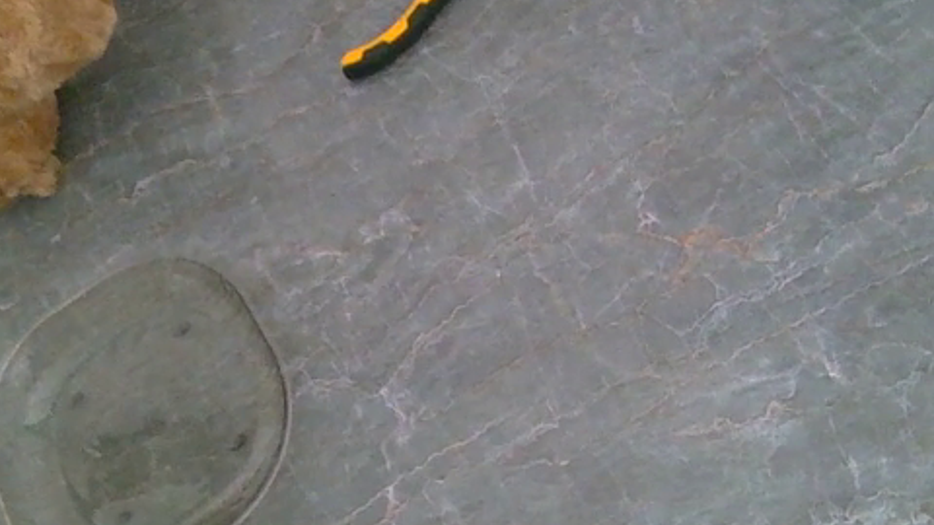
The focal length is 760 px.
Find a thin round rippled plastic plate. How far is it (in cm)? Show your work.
Location: (141, 411)
Edges: (3, 510), (267, 341)
Size in the image = √((267 − 3)² + (510 − 341)²) = 313 px
True size ≈ 14.9 cm
Depth = focal length × true size / size in the image = 760 × 14.9 / 313 = 36.2 cm
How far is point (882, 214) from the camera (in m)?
0.331
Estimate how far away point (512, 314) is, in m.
0.346
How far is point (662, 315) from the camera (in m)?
0.334
